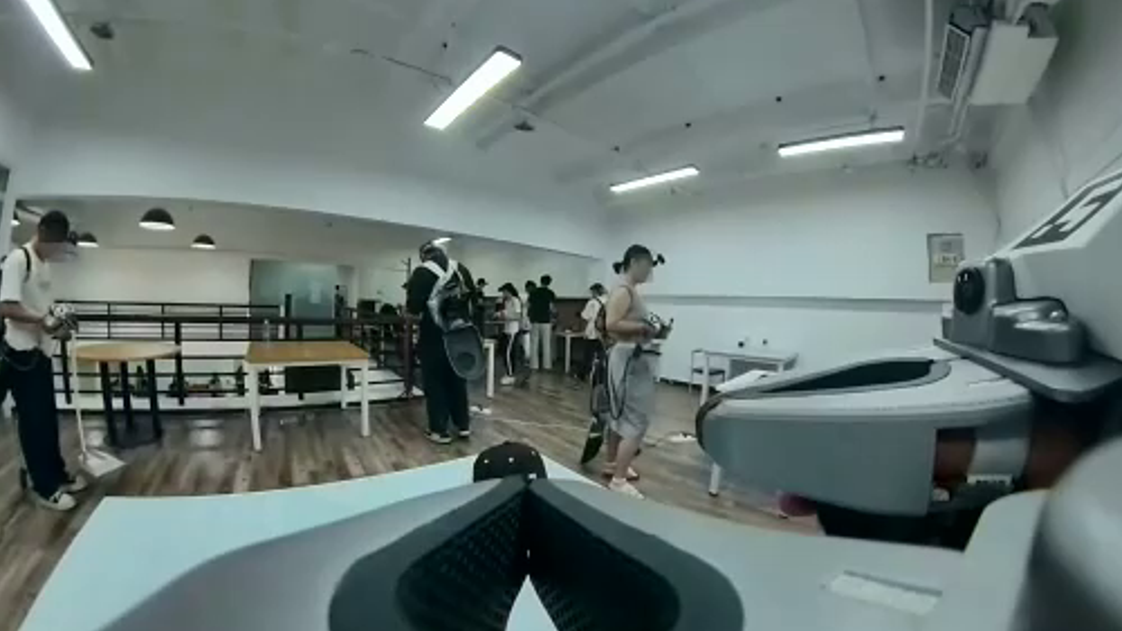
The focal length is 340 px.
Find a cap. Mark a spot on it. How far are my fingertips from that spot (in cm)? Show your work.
Where the fingertips would meet: pixel (549, 470), depth ≈ 11.0 cm
Cap: pixel (512, 461), depth ≈ 74.8 cm
Forward = object depth − fingertip depth = 74.8 − 11.0 = 63.8 cm
Right of the fingertips ≈ -4.0 cm
Down from the fingertips ≈ 28.7 cm
Distance = √(forward² + right² + down²) = √(63.8² + (-4.0)² + 28.7²) = 70.1 cm
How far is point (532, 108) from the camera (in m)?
3.460
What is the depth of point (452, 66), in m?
2.920
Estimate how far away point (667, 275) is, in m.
5.317
